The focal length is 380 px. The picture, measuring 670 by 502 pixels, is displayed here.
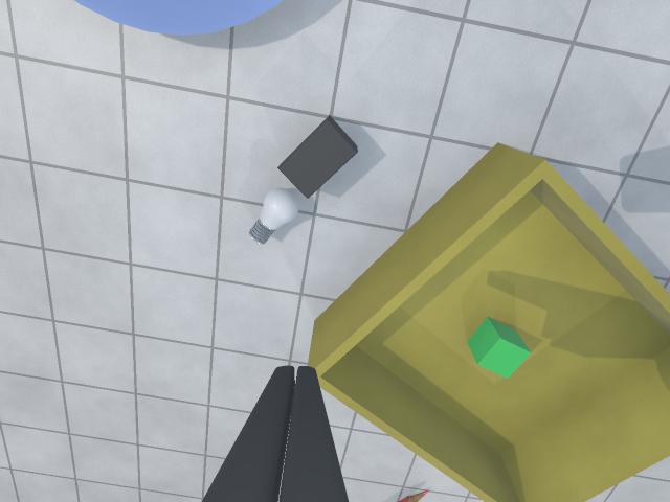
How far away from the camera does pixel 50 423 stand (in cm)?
30.3

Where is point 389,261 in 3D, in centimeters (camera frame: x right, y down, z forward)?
(3.2, 0.6, 21.6)

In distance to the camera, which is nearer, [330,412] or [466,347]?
[466,347]

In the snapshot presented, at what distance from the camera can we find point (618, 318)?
24.2 cm

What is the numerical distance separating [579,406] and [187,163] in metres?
0.311

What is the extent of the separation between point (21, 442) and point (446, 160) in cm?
39.9

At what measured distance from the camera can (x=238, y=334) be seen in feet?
0.858

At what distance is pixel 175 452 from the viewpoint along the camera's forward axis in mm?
311

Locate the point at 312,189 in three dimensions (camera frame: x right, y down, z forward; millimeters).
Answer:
(-12, -32, 196)

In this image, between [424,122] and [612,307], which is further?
[612,307]

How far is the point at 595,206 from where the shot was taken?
0.217m

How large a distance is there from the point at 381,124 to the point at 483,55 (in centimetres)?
5.9

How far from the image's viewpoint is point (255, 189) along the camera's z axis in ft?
0.723

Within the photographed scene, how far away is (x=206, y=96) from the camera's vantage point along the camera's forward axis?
0.201 metres

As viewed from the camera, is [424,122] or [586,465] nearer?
[424,122]

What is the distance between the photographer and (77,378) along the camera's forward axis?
283 millimetres

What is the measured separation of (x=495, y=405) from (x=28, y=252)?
1.099 feet
